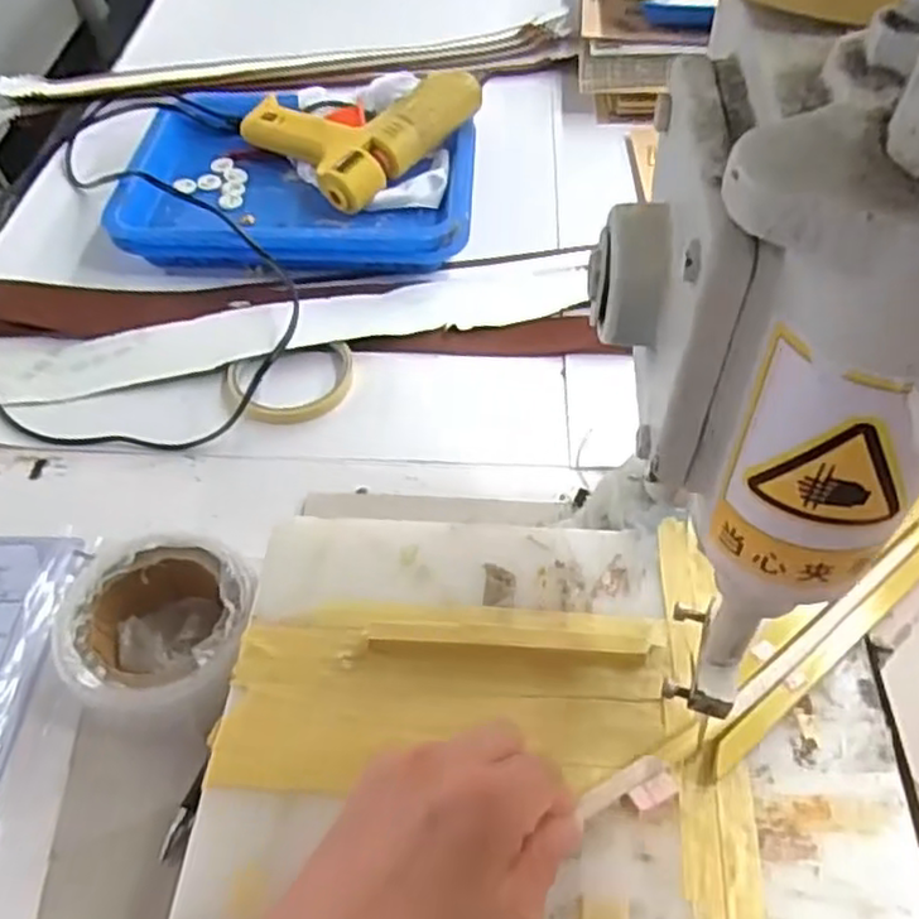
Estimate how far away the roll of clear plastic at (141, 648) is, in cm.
45.3
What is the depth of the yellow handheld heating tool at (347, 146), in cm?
74.1
